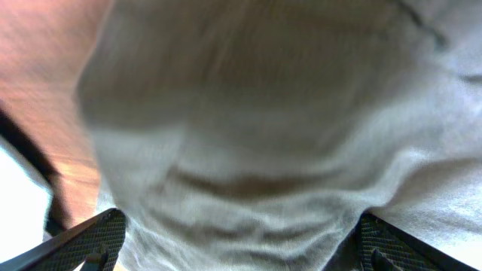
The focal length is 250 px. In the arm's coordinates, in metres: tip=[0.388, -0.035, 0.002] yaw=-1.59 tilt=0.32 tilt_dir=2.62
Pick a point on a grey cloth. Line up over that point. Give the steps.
Grey cloth: at (282, 112)
Going straight down, the gripper lands at: (242, 206)
Error right in the image ≈ 0.010 m
Error up in the image ≈ 0.047 m
Image right, in the arm's axes = (cos(yaw), sin(yaw)) = (cos(-1.59), sin(-1.59)) = (-0.019, -1.000)
Image up, in the arm's axes = (-sin(yaw), cos(yaw)) = (1.000, -0.019)
Move = error right · image right + error up · image up = 0.010 · (-0.019, -1.000) + 0.047 · (1.000, -0.019) = (0.047, -0.011) m
Goal = tip + move = (0.388, -0.035) + (0.047, -0.011) = (0.435, -0.046) m
Length of the move = √(0.047² + (-0.011)²) = 0.048 m
Lined up before the move (within 0.02 m)? 0.048 ≥ 0.02, so no
